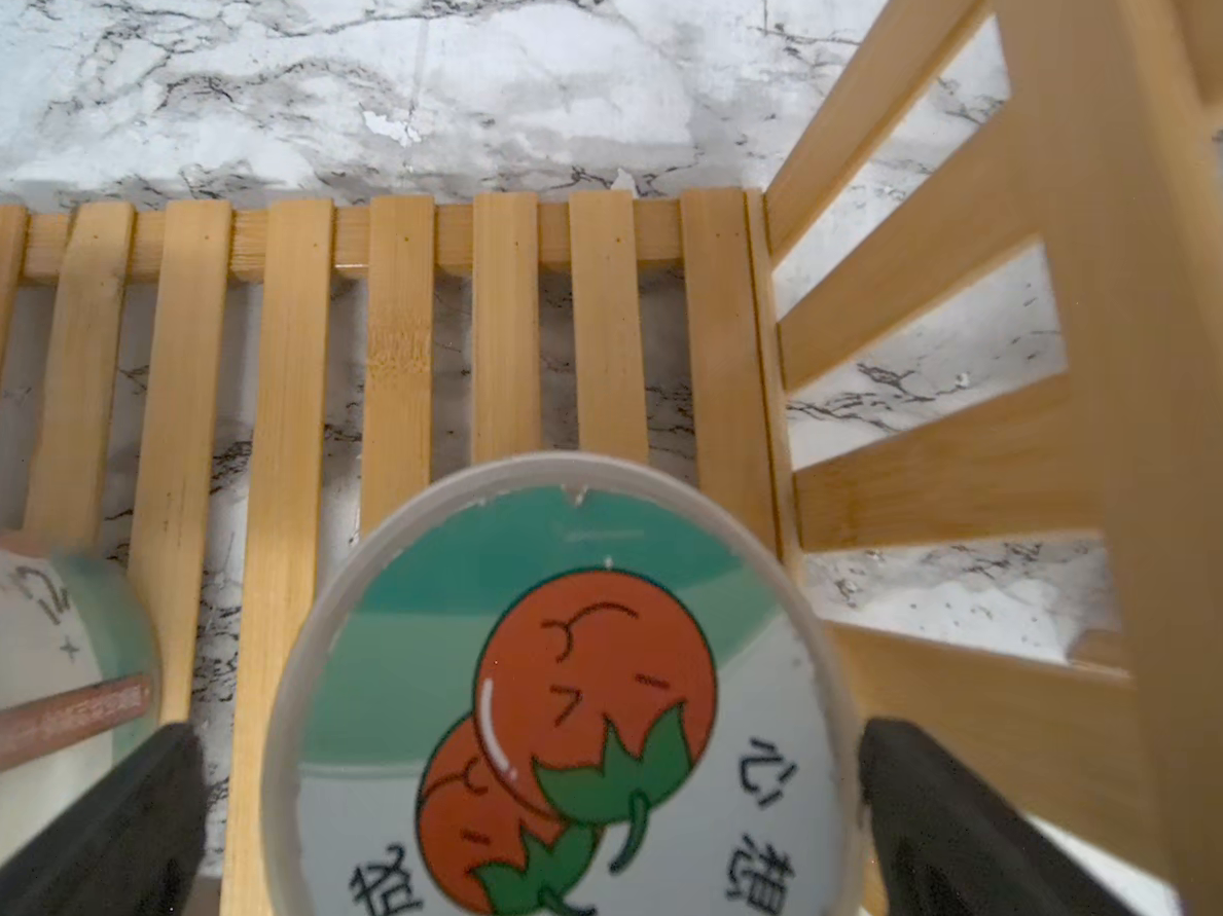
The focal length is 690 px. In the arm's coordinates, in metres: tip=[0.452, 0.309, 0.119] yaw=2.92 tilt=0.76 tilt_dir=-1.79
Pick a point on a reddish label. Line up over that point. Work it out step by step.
Reddish label: pixel (1, 738)
Going straight down, the gripper lands at: (521, 771)
Offset right in the picture ≈ -0.091 m
Offset up in the picture ≈ -0.002 m
Picture right, in the arm's axes = (cos(yaw), sin(yaw)) = (cos(2.92), sin(2.92)) = (-0.976, 0.220)
Picture up, in the arm's axes = (-sin(yaw), cos(yaw)) = (-0.220, -0.976)
Move = offset right * picture right + offset up * picture up = -0.091 * (-0.976, 0.220) + (-0.002) * (-0.220, -0.976) = (0.089, -0.018) m
Goal = tip + move = (0.452, 0.309) + (0.089, -0.018) = (0.541, 0.291) m
Length of the move = sqrt(0.089^2 + (-0.018)^2) = 0.091 m
Lined up to begin with (within 0.02 m)? 0.091 >= 0.02, so no
